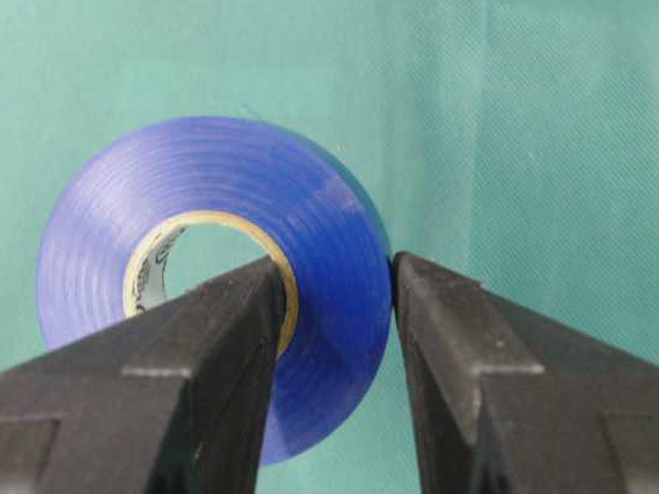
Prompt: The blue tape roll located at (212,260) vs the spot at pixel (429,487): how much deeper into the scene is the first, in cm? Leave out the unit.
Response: 13.5

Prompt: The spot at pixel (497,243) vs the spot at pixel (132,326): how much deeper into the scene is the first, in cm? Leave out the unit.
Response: 14.8

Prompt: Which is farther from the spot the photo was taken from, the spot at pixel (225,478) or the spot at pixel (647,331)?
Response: spot at pixel (647,331)

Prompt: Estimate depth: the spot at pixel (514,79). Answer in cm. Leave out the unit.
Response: 26.4

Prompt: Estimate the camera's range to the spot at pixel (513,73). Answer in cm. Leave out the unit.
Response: 26.4

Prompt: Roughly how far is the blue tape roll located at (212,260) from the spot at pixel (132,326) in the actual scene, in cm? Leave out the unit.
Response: 15.1

